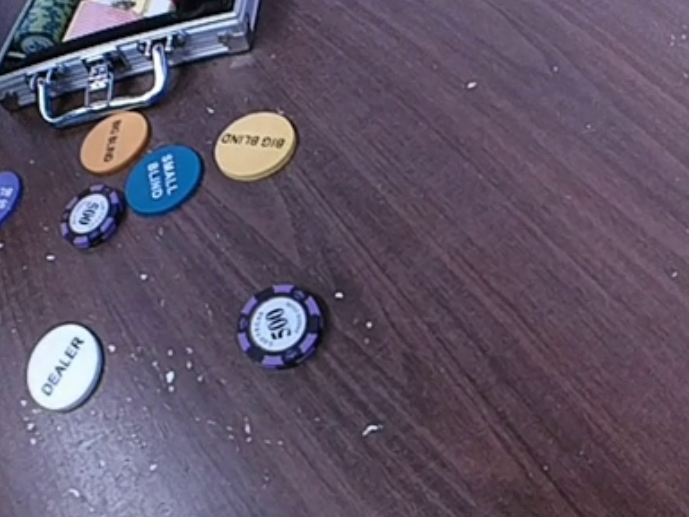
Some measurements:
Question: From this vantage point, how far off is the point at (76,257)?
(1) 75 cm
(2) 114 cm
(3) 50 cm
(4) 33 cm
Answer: (4) 33 cm

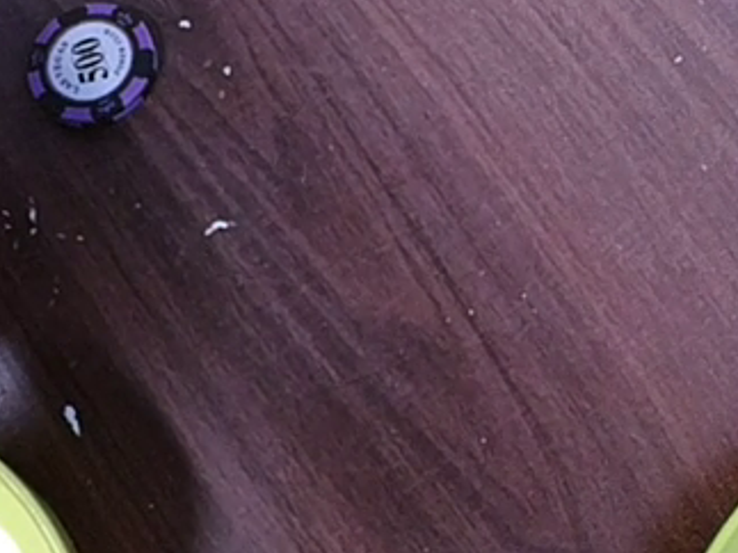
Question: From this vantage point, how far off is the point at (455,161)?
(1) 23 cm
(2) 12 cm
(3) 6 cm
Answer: (1) 23 cm

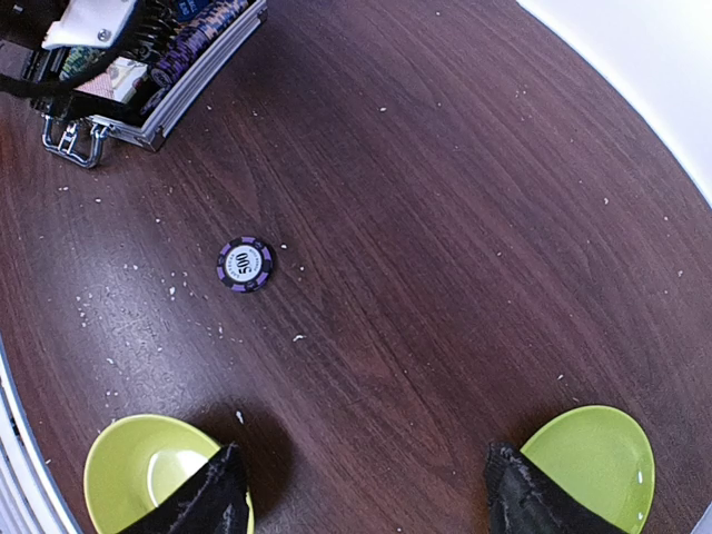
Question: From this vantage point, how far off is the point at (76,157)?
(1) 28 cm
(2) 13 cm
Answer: (1) 28 cm

